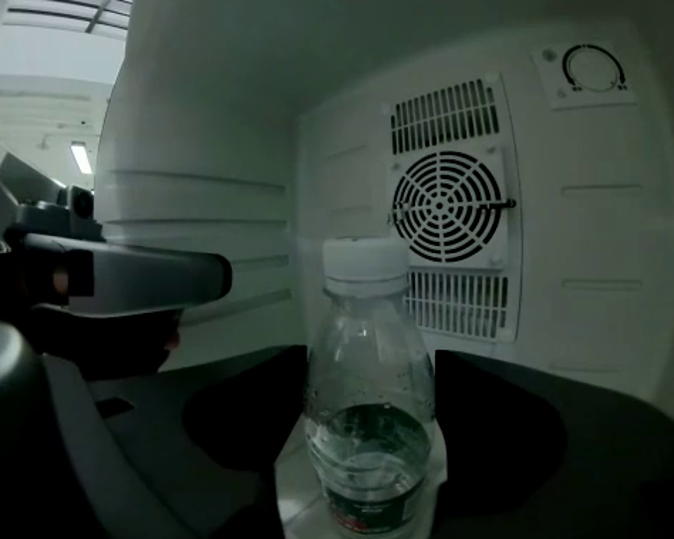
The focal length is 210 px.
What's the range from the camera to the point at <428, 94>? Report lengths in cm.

12.8 cm

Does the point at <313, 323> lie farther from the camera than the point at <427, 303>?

yes

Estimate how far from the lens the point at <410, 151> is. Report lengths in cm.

14.8 cm

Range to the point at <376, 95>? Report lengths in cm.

16.0 cm

